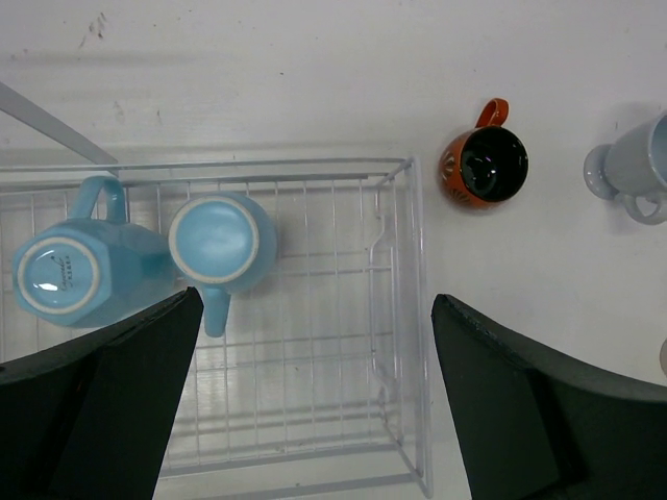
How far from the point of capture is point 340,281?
427mm

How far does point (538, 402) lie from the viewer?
0.241 ft

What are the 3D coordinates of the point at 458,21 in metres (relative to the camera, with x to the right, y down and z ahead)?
(0.140, -0.257, 0.449)

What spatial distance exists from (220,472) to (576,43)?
2.009 ft

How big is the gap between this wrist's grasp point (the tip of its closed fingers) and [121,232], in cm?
19.5

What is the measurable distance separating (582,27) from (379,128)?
274mm

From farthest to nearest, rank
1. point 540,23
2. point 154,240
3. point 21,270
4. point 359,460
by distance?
point 540,23 > point 359,460 > point 154,240 > point 21,270

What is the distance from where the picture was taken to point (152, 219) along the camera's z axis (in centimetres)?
40.4

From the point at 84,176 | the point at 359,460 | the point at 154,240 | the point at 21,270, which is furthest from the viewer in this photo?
the point at 359,460

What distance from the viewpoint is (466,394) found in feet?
0.372

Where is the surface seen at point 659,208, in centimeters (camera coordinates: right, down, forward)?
(31.4, -4.2, 38.7)

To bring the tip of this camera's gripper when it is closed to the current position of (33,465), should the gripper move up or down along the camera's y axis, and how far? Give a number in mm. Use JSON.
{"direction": "down", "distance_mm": 19}

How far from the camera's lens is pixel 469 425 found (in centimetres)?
11.1

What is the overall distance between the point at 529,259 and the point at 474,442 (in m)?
0.395

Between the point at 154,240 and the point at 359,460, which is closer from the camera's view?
the point at 154,240

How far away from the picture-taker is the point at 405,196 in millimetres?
437

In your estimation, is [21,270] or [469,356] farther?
[21,270]

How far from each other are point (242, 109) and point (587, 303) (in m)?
0.437

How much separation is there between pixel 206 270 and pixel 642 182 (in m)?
0.413

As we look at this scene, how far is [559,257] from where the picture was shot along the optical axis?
0.458 metres

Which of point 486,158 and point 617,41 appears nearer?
point 486,158

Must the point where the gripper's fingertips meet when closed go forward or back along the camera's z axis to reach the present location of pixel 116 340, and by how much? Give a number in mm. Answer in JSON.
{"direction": "back", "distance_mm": 53}

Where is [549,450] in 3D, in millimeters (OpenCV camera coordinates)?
(38, 34, 70)

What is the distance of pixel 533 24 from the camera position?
46.0 centimetres

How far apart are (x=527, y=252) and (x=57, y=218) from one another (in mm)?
491

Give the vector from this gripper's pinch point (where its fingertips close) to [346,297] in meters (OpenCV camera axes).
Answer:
(0.021, 0.029, 0.278)

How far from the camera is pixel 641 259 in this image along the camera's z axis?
471 mm
